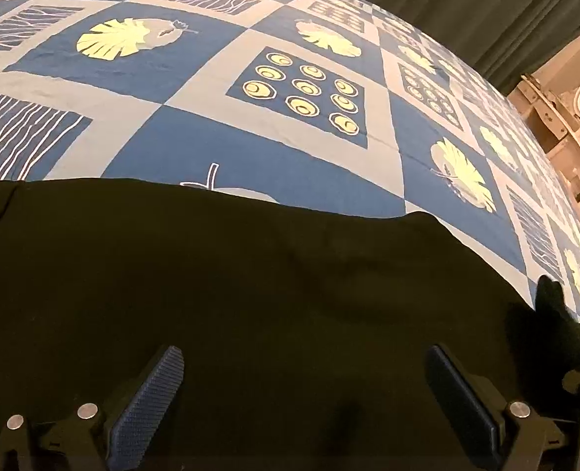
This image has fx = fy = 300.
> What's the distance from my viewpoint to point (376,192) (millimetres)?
248
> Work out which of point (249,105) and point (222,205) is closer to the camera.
point (222,205)
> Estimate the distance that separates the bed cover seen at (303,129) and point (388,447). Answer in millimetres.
247
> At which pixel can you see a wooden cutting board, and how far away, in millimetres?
Not visible
